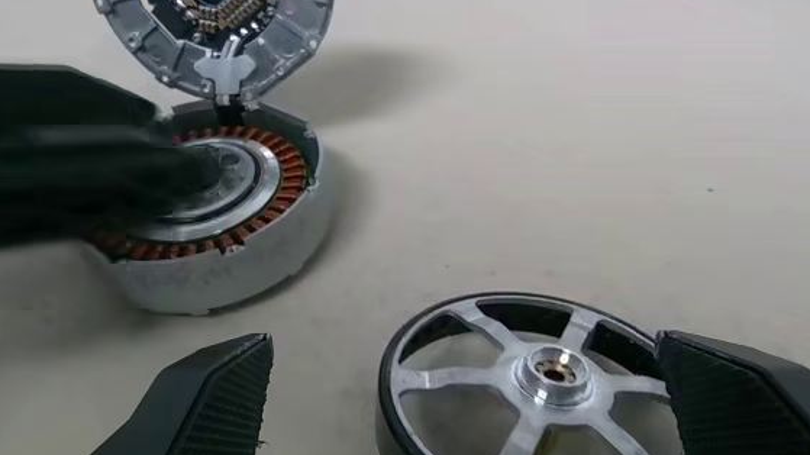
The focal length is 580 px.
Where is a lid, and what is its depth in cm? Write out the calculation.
Location: (222, 18)
Edges: (109, 22), (328, 22)
Size in pixels = 328 − 109 = 219 px
Actual size ≈ 8.5 cm
Distance from the camera = focal length × actual size ÷ size in pixels = 580 × 8.5 ÷ 219 = 22.5 cm
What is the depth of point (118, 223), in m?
0.183
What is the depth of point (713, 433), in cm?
8.5
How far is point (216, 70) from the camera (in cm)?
22.6
